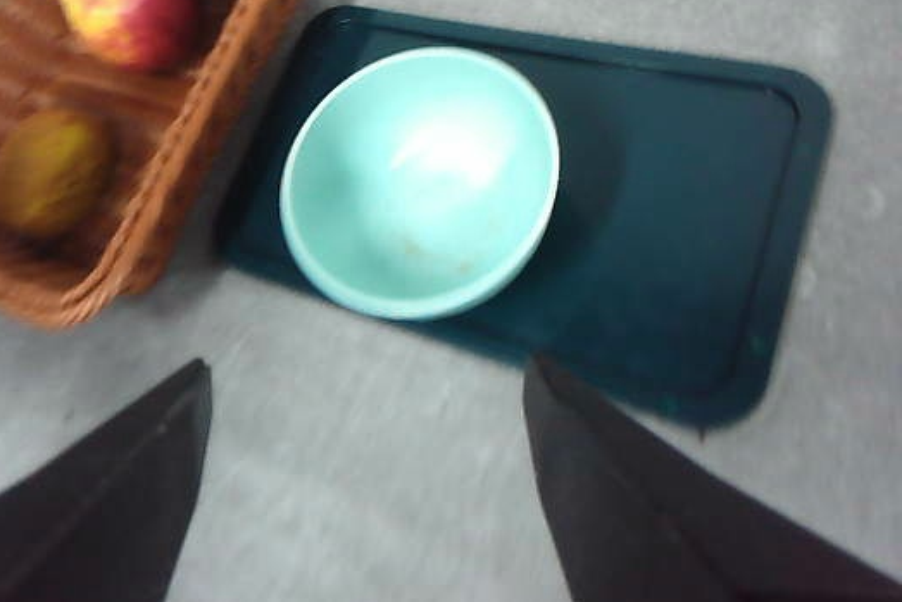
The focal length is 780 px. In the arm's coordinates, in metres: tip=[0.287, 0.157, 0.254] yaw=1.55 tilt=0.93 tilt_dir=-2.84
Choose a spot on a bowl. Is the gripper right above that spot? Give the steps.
Bowl: at (421, 173)
Where the gripper would land: (580, 527)
Error right in the image ≈ -0.055 m
Error up in the image ≈ 0.161 m
Image right, in the arm's axes = (cos(yaw), sin(yaw)) = (cos(1.55), sin(1.55)) = (0.021, 1.000)
Image up, in the arm's axes = (-sin(yaw), cos(yaw)) = (-1.000, 0.021)
Move = error right · image right + error up · image up = -0.055 · (0.021, 1.000) + 0.161 · (-1.000, 0.021) = (-0.162, -0.052) m
New position = tip + move = (0.287, 0.157) + (-0.162, -0.052) = (0.125, 0.105) m
Length of the move = √((-0.162)² + (-0.052)²) = 0.170 m
Lined up (within 0.02 m)? 0.170 ≥ 0.02, so no
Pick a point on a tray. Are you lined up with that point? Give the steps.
Tray: at (654, 285)
Where the gripper would land: (580, 527)
Error right in the image ≈ 0.043 m
Error up in the image ≈ 0.093 m
Image right, in the arm's axes = (cos(yaw), sin(yaw)) = (cos(1.55), sin(1.55)) = (0.021, 1.000)
Image up, in the arm's axes = (-sin(yaw), cos(yaw)) = (-1.000, 0.021)
Move = error right · image right + error up · image up = 0.043 · (0.021, 1.000) + 0.093 · (-1.000, 0.021) = (-0.092, 0.045) m
New position = tip + move = (0.287, 0.157) + (-0.092, 0.045) = (0.195, 0.202) m
Length of the move = √((-0.092)² + 0.045²) = 0.102 m
Lined up (within 0.02 m)? 0.102 ≥ 0.02, so no
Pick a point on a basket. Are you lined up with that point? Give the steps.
Basket: at (11, 64)
Where the gripper would land: (580, 527)
Error right in the image ≈ -0.298 m
Error up in the image ≈ 0.260 m
Image right, in the arm's axes = (cos(yaw), sin(yaw)) = (cos(1.55), sin(1.55)) = (0.021, 1.000)
Image up, in the arm's axes = (-sin(yaw), cos(yaw)) = (-1.000, 0.021)
Move = error right · image right + error up · image up = -0.298 · (0.021, 1.000) + 0.260 · (-1.000, 0.021) = (-0.266, -0.293) m
New position = tip + move = (0.287, 0.157) + (-0.266, -0.293) = (0.021, -0.136) m
Length of the move = √((-0.266)² + (-0.293)²) = 0.396 m
Lined up (within 0.02 m)? 0.396 ≥ 0.02, so no
